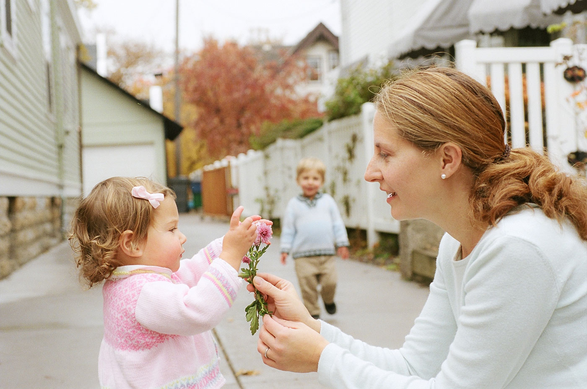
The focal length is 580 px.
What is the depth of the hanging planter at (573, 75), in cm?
577.0
